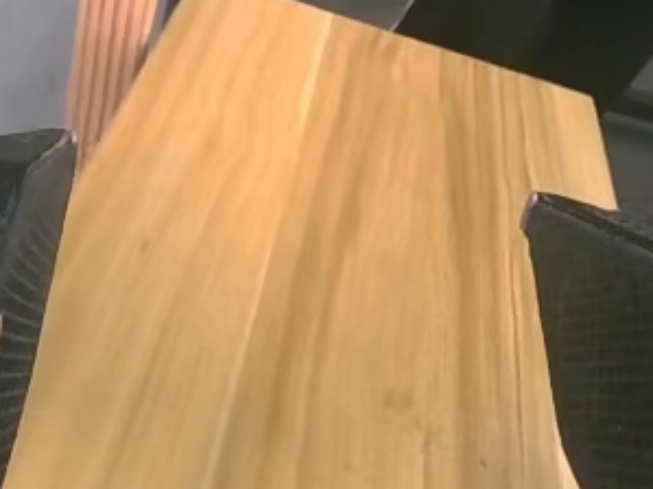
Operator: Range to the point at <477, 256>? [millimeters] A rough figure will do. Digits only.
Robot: 436
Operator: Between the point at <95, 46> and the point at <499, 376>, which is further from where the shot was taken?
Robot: point at <95, 46>
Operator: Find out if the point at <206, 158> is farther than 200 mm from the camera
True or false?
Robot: True
